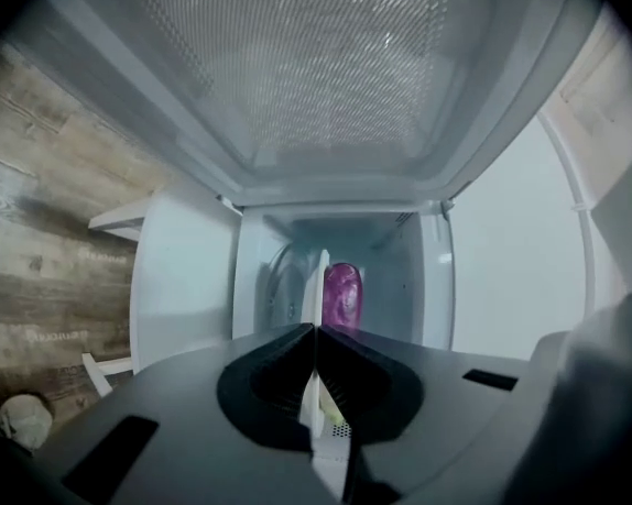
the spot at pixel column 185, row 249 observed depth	5.1 in.
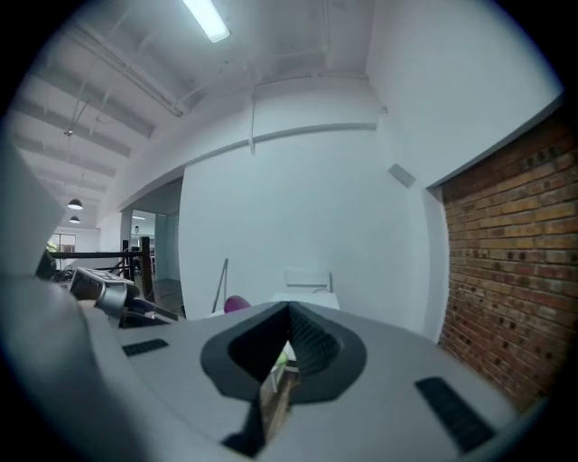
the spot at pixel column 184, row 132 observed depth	56.3 in.
